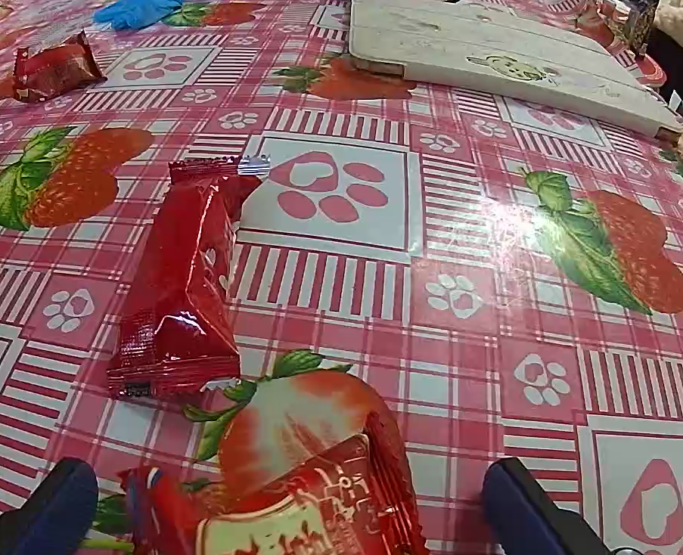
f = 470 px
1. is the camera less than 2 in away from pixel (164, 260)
no
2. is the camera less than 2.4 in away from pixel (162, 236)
no
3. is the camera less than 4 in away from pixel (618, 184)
no
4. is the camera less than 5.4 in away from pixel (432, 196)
no
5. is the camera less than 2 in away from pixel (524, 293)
no
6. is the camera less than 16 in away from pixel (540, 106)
yes
